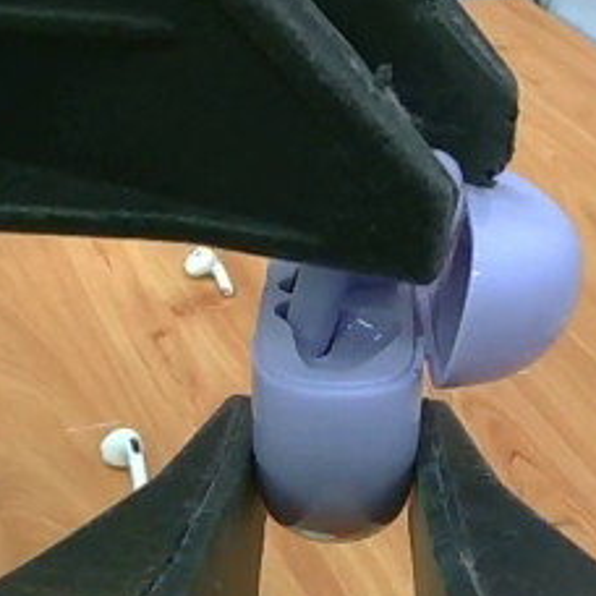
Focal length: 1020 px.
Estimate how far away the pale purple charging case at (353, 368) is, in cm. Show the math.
True span ≈ 4.7 cm
Edges: (258, 473), (524, 181)
Span in the image = √((524 - 258)² + (473 - 181)²) = 395 px
Distance = focal length × true span / span in the image = 1020 × 4.7 / 395 = 12.1 cm
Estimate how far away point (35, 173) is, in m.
0.112
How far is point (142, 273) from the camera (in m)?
0.518
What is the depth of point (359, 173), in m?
0.103
